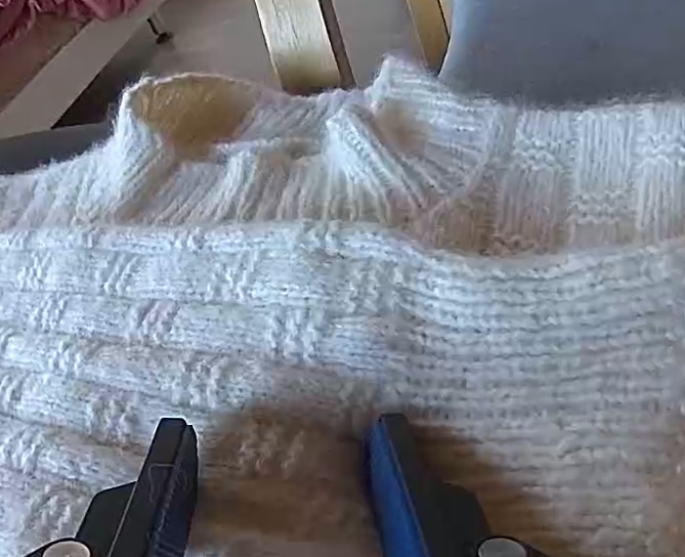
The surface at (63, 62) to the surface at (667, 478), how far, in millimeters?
Approx. 1723 mm.

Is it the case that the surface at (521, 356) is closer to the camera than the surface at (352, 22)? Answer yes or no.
Yes.

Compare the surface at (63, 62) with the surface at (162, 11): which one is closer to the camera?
The surface at (63, 62).

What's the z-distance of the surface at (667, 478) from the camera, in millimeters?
Approx. 107 mm.

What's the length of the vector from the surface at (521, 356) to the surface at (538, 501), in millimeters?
Approx. 32 mm.

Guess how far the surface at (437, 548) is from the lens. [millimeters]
Approx. 83 mm.

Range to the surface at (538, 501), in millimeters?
Approx. 113 mm.

